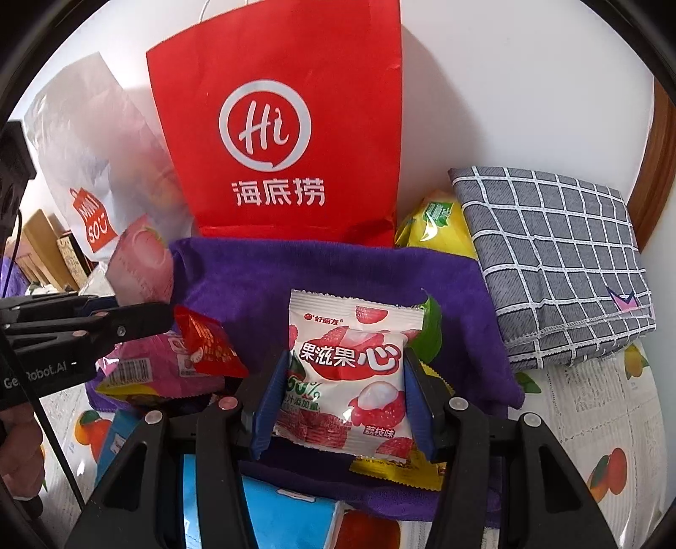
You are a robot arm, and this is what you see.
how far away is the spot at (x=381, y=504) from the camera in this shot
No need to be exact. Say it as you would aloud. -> Ten centimetres.
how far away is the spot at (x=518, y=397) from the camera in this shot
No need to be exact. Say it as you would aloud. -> Thirteen centimetres.
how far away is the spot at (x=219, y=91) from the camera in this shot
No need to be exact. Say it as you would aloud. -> Fifteen centimetres.
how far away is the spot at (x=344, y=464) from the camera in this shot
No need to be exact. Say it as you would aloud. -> Fifteen centimetres.
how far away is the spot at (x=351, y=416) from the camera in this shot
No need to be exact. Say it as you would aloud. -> Nine centimetres.
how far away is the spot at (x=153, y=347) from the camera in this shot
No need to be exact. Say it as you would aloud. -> Fifteen centimetres.
